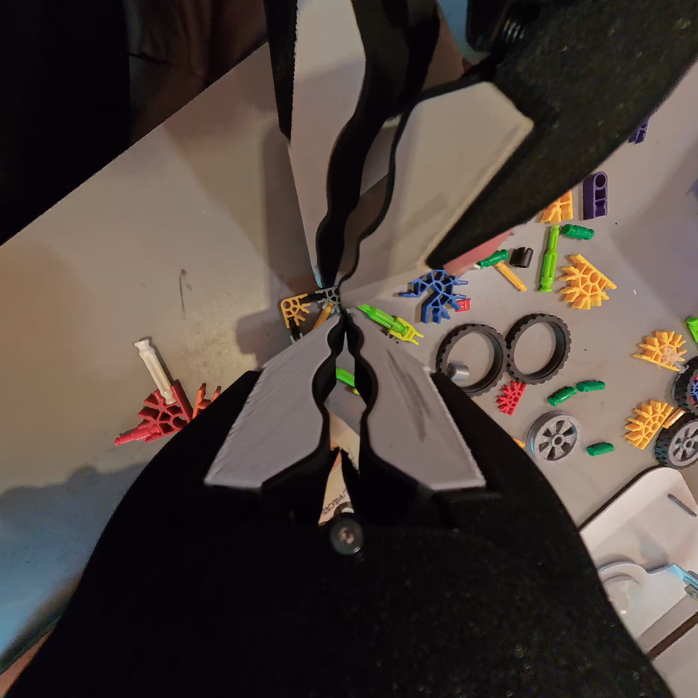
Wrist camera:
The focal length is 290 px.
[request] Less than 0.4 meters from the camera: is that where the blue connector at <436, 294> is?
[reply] Yes.
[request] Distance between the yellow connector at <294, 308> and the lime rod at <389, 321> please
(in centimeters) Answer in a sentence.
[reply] The yellow connector at <294, 308> and the lime rod at <389, 321> sit about 5.0 centimeters from each other.
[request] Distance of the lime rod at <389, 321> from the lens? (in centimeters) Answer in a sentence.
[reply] The depth of the lime rod at <389, 321> is 15.5 centimeters.
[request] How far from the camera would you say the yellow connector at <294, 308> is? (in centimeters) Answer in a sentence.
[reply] The yellow connector at <294, 308> appears at a camera distance of 15.0 centimeters.
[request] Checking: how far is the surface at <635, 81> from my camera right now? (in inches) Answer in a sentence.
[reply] The distance between the lens and the surface at <635, 81> is 1.8 inches.
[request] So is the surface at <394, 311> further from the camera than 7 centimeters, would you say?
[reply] Yes.
